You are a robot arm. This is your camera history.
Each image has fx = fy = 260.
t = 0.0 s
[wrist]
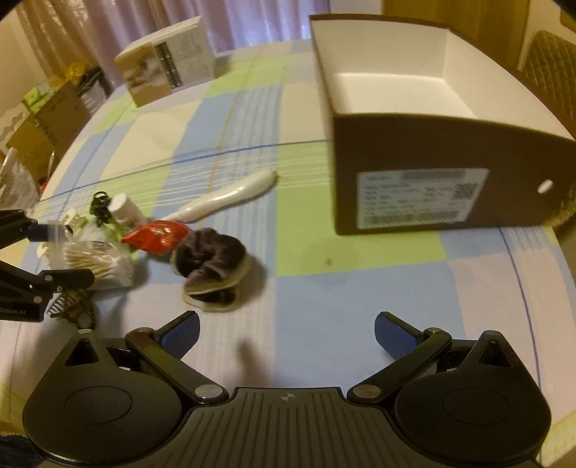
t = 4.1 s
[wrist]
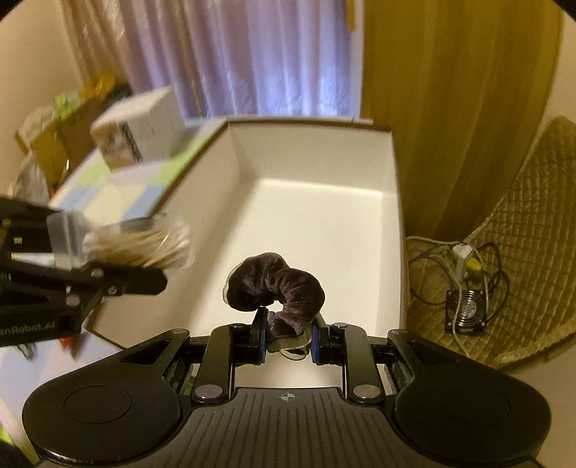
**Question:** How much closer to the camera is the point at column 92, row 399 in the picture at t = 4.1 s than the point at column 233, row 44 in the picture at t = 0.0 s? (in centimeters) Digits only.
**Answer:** 113.7

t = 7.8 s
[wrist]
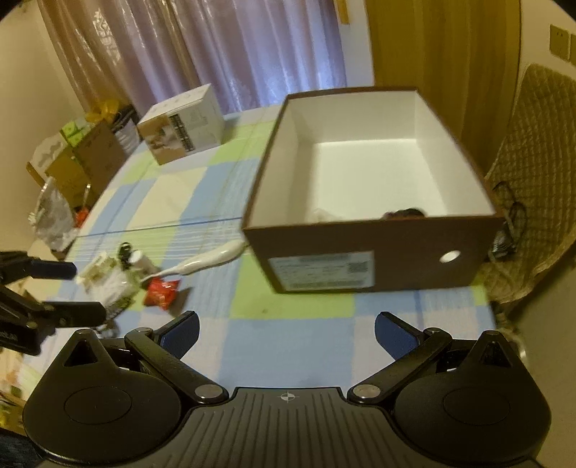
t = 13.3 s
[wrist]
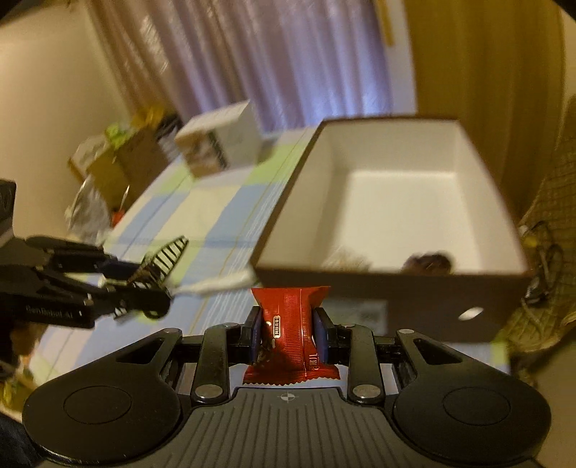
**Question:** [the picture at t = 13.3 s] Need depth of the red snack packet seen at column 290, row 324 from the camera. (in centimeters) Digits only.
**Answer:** 12.6

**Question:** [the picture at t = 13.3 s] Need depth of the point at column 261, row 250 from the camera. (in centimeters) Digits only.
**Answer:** 25.3

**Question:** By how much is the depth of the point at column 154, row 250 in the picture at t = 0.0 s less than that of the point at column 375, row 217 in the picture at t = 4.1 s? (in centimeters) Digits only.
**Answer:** 15.8

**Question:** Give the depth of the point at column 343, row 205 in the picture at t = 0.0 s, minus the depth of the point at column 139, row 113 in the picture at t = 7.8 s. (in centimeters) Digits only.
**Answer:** -126.6

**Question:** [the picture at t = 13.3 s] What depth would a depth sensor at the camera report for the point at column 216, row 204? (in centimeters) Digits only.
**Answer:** 55.7

